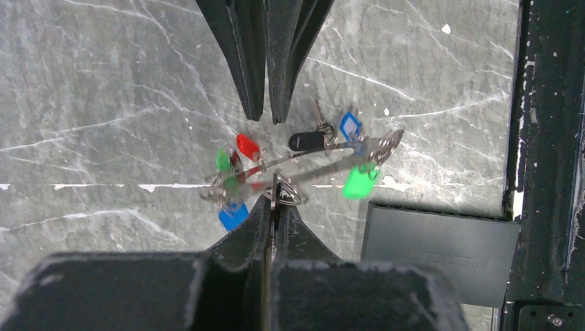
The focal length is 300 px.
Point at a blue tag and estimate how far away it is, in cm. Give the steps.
Position in the image: (232, 217)
Opposite edges: (221, 222), (247, 209)
Size in pixels = √((247 - 221)² + (222 - 209)²) = 29 px
Real size ≈ 3.5 cm
Depth = focal length × real size / size in pixels = 300 × 3.5 / 29 = 36.2 cm
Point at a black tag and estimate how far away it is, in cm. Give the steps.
Position in the image: (303, 141)
Opposite edges: (288, 143), (324, 139)
Size in pixels = √((324 - 288)² + (143 - 139)²) = 36 px
Real size ≈ 4.2 cm
Depth = focal length × real size / size in pixels = 300 × 4.2 / 36 = 35.0 cm
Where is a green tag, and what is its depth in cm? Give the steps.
Position in the image: (362, 177)
Opposite edges: (352, 199), (368, 163)
Size in pixels = √((368 - 352)² + (199 - 163)²) = 39 px
Real size ≈ 4.6 cm
Depth = focal length × real size / size in pixels = 300 × 4.6 / 39 = 35.4 cm
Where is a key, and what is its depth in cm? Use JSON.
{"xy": [325, 127], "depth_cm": 34.0}
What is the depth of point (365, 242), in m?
0.340
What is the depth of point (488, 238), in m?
0.321
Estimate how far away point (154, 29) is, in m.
0.341
